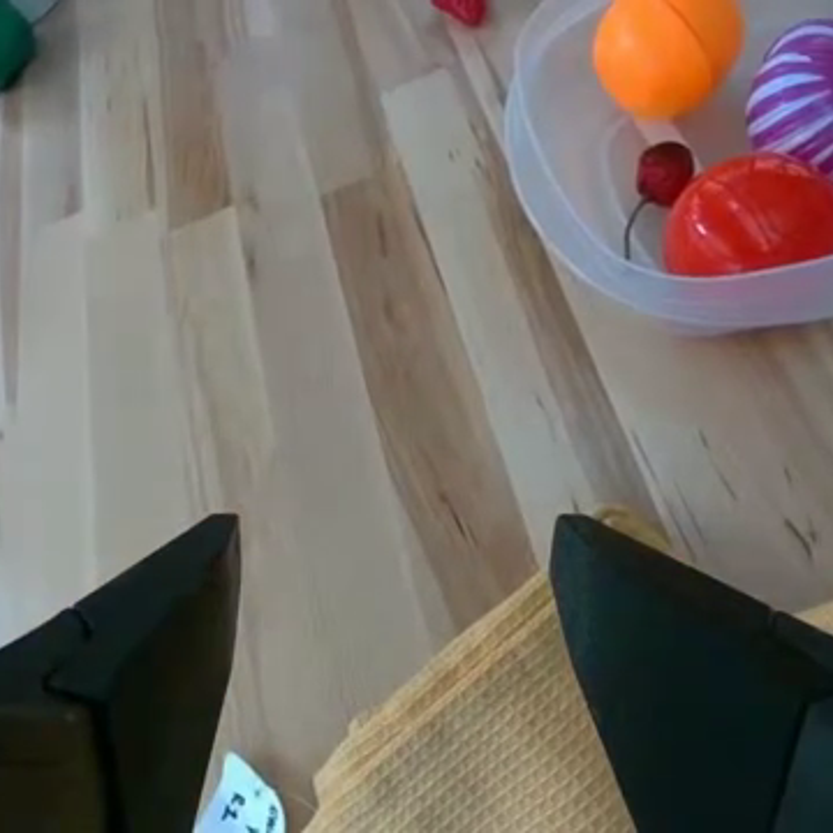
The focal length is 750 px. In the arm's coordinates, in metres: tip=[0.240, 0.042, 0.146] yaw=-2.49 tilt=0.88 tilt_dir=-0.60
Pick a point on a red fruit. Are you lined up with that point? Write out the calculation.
Red fruit: at (753, 214)
Going straight down, the gripper lands at: (534, 675)
Error right in the picture ≈ 0.087 m
Error up in the picture ≈ 0.140 m
Picture right, in the arm's axes = (cos(yaw), sin(yaw)) = (cos(-2.49), sin(-2.49)) = (-0.795, -0.606)
Picture up, in the arm's axes = (-sin(yaw), cos(yaw)) = (0.606, -0.795)
Move = error right × picture right + error up × picture up = 0.087 × (-0.795, -0.606) + 0.140 × (0.606, -0.795) = (0.016, -0.164) m
Target = tip + move = (0.240, 0.042) + (0.016, -0.164) = (0.256, -0.122) m
Distance to move = √(0.016² + (-0.164)²) = 0.165 m
Lined up (within 0.02 m)? 0.165 ≥ 0.02, so no
